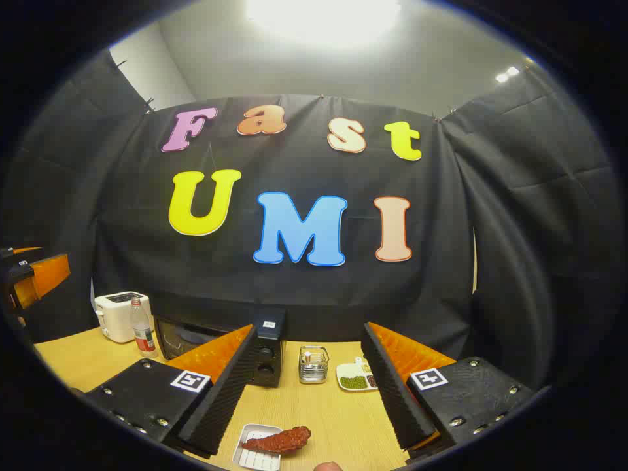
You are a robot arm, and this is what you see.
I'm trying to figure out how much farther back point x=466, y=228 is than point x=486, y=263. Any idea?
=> approx. 0.132 m
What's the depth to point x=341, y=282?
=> approx. 0.763 m
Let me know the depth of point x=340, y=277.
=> approx. 0.766 m
